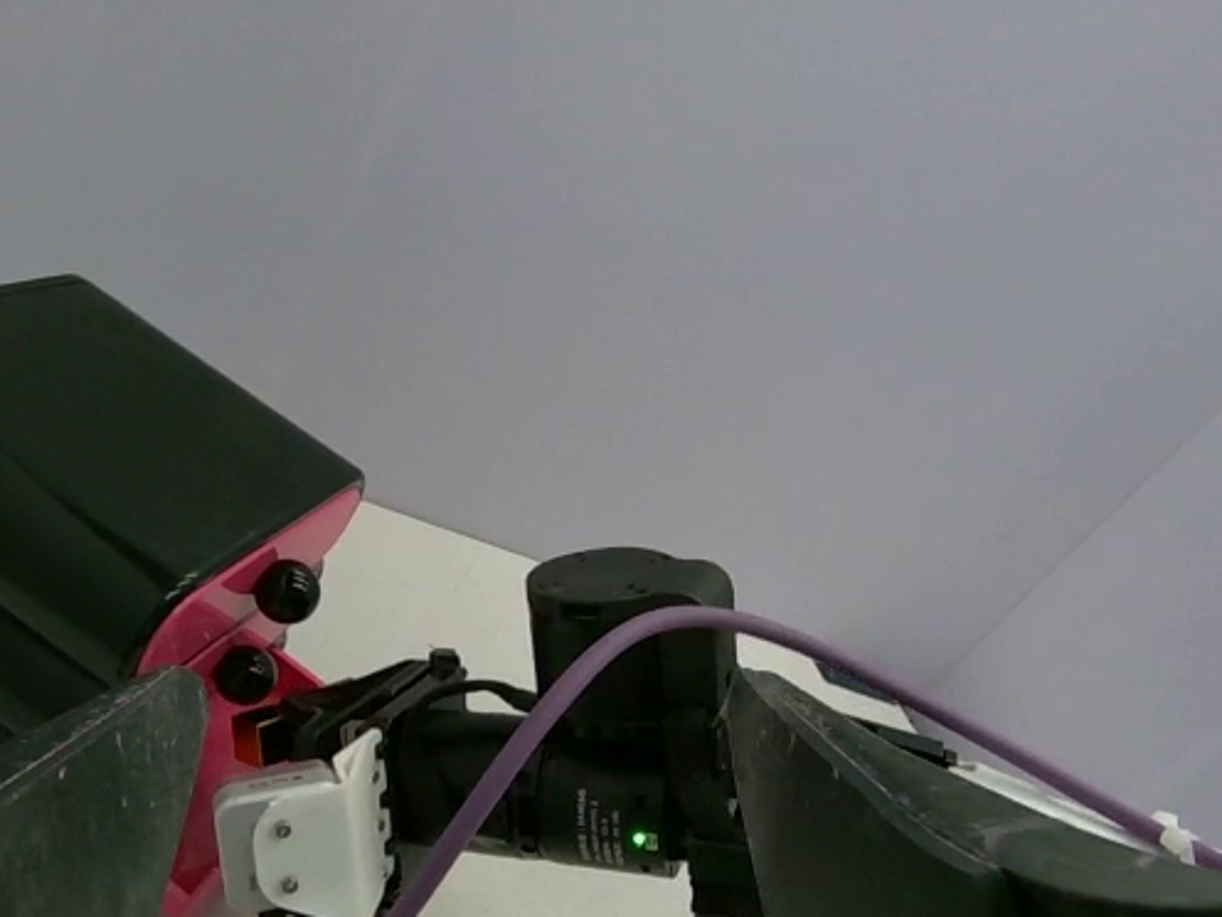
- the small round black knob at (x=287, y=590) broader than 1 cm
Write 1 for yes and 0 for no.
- 1
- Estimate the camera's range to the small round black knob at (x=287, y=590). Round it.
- Estimated at 44 cm.
